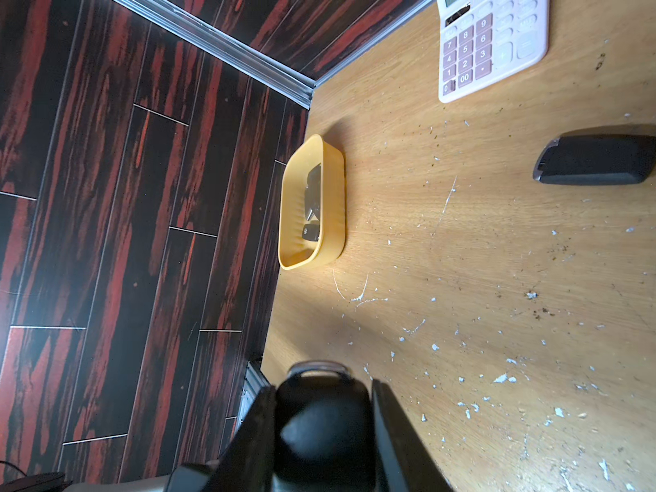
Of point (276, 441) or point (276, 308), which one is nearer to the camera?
point (276, 441)

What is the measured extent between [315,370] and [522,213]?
29.0cm

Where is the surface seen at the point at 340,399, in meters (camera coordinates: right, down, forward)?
(0.003, 0.041, 0.080)

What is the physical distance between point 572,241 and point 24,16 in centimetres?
88.3

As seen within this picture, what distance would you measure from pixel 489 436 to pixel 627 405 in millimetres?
111

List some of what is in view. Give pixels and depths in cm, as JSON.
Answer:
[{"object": "storage box", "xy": [332, 204], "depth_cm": 49.4}]

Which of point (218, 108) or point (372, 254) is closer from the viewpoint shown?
point (372, 254)

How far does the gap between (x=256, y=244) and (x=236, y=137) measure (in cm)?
26.6

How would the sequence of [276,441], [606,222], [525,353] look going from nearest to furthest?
[276,441] < [606,222] < [525,353]

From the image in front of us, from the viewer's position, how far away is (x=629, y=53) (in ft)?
0.795

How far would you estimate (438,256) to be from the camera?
355mm

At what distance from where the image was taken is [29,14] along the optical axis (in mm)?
472

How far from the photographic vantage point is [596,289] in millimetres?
235

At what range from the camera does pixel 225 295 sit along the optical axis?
2.354 feet

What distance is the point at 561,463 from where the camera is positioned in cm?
23.5

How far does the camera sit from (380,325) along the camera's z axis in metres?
0.410

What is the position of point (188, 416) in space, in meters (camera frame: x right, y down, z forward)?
(-0.359, 0.407, 0.691)

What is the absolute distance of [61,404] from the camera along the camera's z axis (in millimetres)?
544
